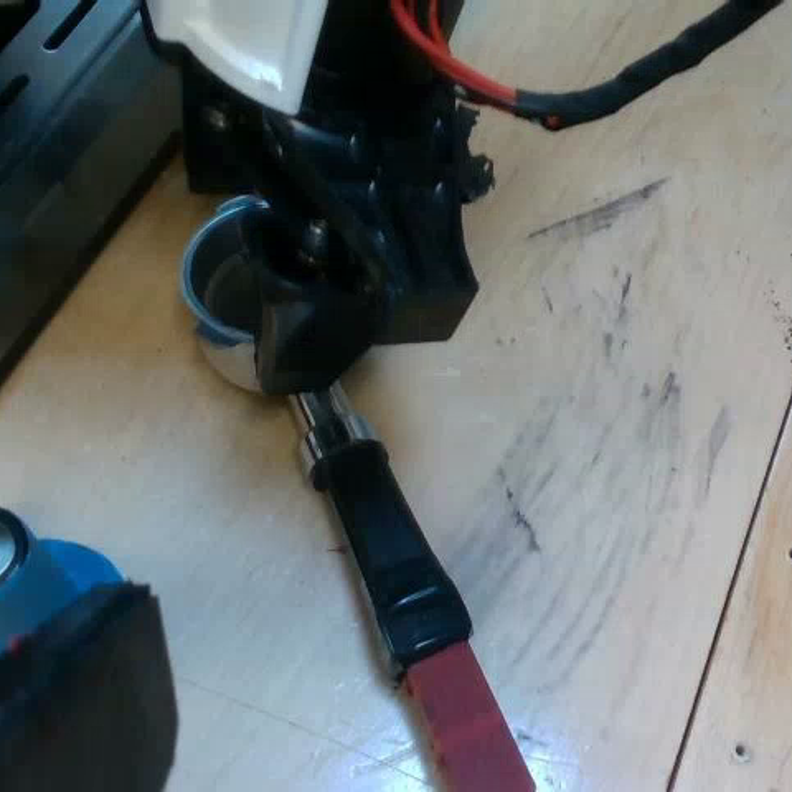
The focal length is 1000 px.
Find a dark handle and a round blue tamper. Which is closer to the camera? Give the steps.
Dark handle: at (419, 611), depth ≈ 28.5 cm
Round blue tamper: at (9, 581), depth ≈ 23.8 cm
Comparison: 23.8 < 28.5
Closer: round blue tamper
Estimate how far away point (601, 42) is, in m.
0.45
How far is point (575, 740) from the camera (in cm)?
30.6
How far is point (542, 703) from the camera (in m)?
0.31
